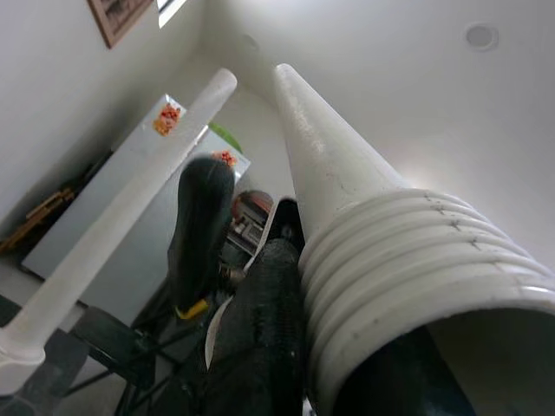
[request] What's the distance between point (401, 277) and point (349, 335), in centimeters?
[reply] 1.4cm
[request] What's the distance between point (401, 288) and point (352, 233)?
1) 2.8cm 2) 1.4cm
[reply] 2) 1.4cm
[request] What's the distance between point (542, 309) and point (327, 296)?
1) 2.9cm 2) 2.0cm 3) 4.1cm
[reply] 3) 4.1cm
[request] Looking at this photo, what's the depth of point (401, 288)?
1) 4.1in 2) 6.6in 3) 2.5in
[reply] 3) 2.5in
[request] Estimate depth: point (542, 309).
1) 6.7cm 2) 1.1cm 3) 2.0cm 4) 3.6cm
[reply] 1) 6.7cm
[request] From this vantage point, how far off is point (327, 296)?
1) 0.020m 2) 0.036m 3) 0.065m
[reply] 3) 0.065m
